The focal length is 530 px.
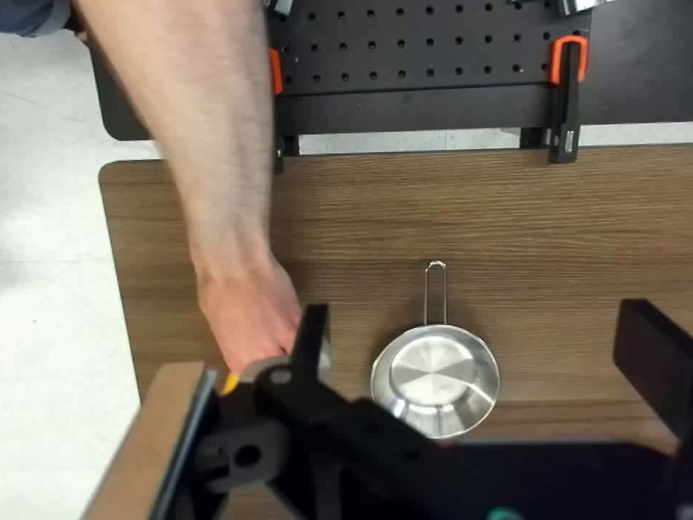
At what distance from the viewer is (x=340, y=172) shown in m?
0.50

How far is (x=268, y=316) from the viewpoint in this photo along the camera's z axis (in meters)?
0.40

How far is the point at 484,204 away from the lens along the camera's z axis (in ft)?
1.65

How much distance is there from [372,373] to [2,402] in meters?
1.36

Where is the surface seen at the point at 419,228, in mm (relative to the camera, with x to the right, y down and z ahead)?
(72, -31, 516)

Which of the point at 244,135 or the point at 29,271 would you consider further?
the point at 29,271

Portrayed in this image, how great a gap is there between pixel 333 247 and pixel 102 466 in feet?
4.49

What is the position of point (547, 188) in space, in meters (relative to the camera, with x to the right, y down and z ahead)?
(0.192, -0.068, 0.493)

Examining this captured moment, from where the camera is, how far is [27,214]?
4.289 ft

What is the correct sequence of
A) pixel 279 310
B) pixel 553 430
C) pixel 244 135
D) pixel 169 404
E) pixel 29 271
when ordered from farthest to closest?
pixel 29 271 > pixel 553 430 > pixel 279 310 > pixel 244 135 > pixel 169 404

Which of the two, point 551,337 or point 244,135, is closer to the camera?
point 244,135

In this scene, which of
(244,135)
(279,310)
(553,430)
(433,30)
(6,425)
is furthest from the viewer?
(6,425)

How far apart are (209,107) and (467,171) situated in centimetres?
25.7

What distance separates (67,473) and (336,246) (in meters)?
1.44

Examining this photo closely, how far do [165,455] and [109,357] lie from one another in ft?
4.85

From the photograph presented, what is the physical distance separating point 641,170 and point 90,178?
3.830 feet

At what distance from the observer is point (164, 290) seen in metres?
0.56

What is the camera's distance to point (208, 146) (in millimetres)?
343

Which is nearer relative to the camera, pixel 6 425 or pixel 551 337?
pixel 551 337

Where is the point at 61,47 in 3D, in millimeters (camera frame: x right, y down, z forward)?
(-597, -449, 1168)

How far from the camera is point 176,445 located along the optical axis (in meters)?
0.09

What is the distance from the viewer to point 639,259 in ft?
1.67

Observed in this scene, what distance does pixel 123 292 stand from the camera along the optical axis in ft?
1.87
